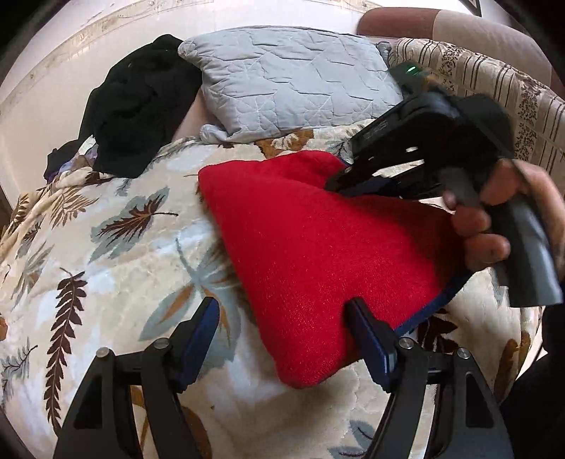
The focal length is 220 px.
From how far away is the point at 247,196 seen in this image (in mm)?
186

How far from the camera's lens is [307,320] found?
0.347 ft

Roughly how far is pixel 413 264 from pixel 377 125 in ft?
0.32

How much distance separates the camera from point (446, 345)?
0.13m

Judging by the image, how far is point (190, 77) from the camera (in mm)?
388

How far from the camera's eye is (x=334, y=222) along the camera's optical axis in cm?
14.9

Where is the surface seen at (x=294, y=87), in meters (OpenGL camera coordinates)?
(0.028, 0.329, -0.370)

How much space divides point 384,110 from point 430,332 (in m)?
0.56

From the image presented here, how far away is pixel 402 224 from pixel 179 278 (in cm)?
20.2

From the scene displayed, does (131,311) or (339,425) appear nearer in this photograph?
(339,425)

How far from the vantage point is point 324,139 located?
0.38 meters

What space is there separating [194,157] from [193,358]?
0.39m

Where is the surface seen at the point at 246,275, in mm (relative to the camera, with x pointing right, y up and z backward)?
(-23, -22, -141)

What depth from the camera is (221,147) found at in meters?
0.39

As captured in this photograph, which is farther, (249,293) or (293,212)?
(293,212)

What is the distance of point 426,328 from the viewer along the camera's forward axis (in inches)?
5.76

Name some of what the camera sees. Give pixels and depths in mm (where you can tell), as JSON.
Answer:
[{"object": "navy blue band", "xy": [438, 304]}, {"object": "red knit garment", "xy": [311, 247], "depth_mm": 134}, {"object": "striped patterned cover", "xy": [494, 85]}, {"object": "leaf-patterned blanket", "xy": [106, 247], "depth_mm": 219}, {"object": "black garment", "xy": [141, 106], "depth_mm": 346}, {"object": "grey quilted pillow", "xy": [290, 78], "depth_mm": 368}]

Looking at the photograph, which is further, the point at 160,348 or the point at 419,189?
the point at 419,189
